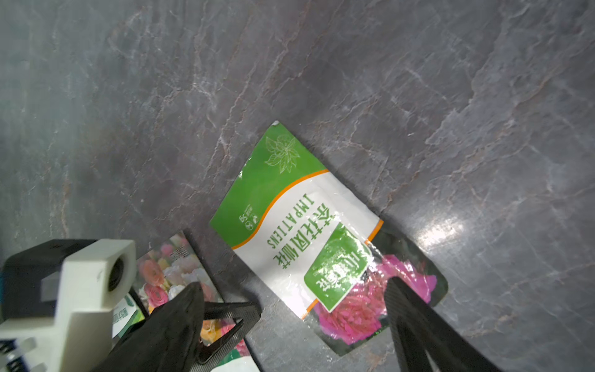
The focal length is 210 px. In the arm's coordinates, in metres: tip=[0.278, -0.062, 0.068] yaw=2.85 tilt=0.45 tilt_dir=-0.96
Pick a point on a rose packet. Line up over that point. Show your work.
Rose packet: pixel (321, 250)
Going straight down, the gripper lands at: (321, 242)
Error right in the image: about 0.000 m
Error up in the image: about -0.005 m
Image right, in the arm's axes = (cos(yaw), sin(yaw)) = (cos(2.85), sin(2.85)) = (-0.958, 0.287)
Image up, in the arm's axes = (-sin(yaw), cos(yaw)) = (-0.287, -0.958)
Move = error right * image right + error up * image up = 0.000 * (-0.958, 0.287) + (-0.005) * (-0.287, -0.958) = (0.001, 0.005) m
Target = tip + move = (0.278, -0.062) + (0.001, 0.005) = (0.279, -0.057) m
Distance to move = sqrt(0.001^2 + 0.005^2) = 0.005 m
Already lined up (within 0.02 m)? 0.005 < 0.02, so yes
